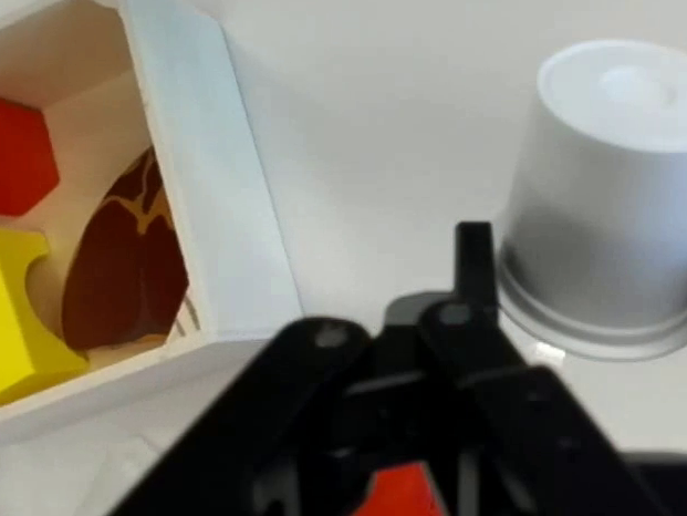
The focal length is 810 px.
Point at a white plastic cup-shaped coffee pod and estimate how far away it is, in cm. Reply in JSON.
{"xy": [625, 203], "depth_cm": 13.8}
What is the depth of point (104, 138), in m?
0.332
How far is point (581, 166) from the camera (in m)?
0.139
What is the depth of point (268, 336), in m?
0.268
